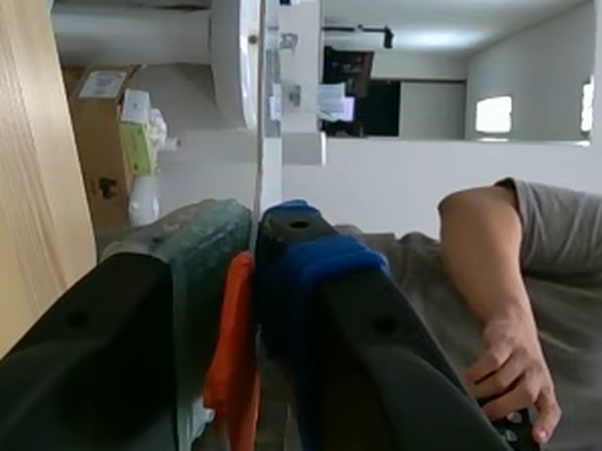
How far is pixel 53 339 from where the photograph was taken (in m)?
0.087

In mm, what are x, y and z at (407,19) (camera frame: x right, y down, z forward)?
(366, -708, 2671)

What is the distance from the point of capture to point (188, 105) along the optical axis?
2.478m

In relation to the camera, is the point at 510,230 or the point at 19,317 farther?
the point at 510,230

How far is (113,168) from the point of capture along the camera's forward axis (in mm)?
2246

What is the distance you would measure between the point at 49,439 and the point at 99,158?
222.6cm

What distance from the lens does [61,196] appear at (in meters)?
0.548

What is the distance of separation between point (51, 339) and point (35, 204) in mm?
439

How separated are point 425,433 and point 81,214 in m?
0.554

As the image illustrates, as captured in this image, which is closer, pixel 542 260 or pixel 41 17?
pixel 41 17

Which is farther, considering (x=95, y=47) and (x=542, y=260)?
(x=95, y=47)

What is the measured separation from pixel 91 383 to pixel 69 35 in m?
2.390

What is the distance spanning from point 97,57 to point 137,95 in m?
0.245

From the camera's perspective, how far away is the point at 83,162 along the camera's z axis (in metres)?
2.249

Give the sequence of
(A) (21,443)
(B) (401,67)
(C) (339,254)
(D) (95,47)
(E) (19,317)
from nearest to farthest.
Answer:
(A) (21,443) < (C) (339,254) < (E) (19,317) < (D) (95,47) < (B) (401,67)

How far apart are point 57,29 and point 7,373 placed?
239.7 cm

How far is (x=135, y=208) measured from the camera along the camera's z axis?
2382mm

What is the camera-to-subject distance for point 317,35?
2.427 m

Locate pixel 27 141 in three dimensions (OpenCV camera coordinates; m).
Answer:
(-0.167, -0.051, 0.485)

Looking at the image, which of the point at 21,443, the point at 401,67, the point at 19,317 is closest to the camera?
the point at 21,443

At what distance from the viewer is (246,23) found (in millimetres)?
2130

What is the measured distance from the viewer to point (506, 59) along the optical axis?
2.674 m

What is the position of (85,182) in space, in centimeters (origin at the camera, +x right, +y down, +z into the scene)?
(-62.0, -12.6, 229.3)
